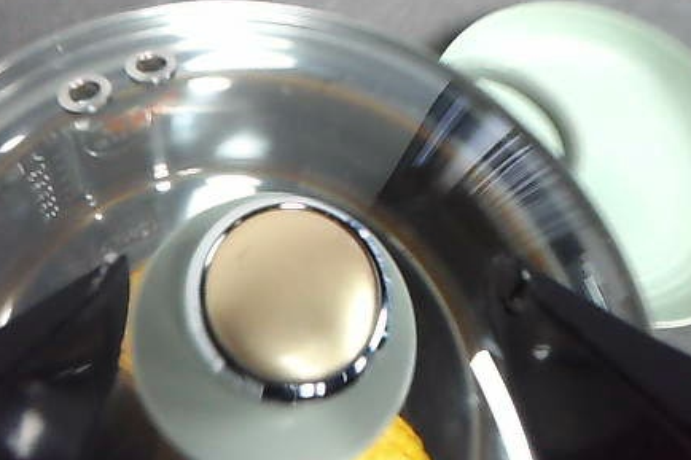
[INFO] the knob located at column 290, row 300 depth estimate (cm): 15.7
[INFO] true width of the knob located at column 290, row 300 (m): 0.039
